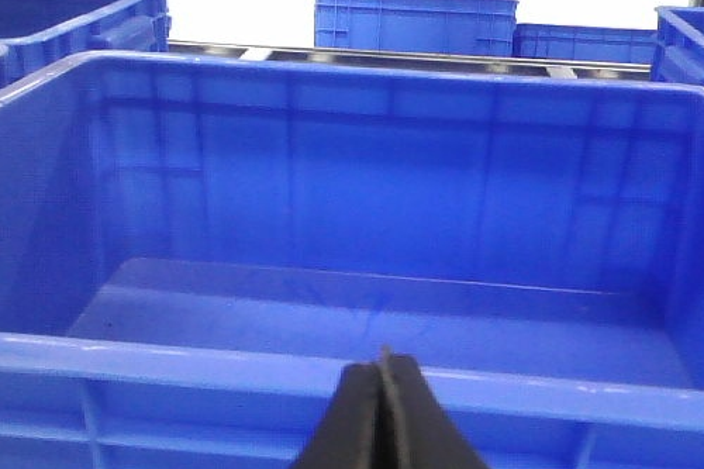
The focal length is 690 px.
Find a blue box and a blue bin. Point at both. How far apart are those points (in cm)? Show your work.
Blue box: at (44, 16), depth ≈ 79.4 cm
Blue bin: at (363, 20), depth ≈ 147.3 cm
Gap in the image plane ≈ 40.8 cm
Depth gap = 147.3 - 79.4 = 67.9 cm
Distance = √(gap in the image plane² + depth gap²) = √(40.8² + 67.9²) = 79.2 cm
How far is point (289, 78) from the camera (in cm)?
46.6
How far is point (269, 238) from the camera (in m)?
0.521
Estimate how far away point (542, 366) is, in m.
0.445
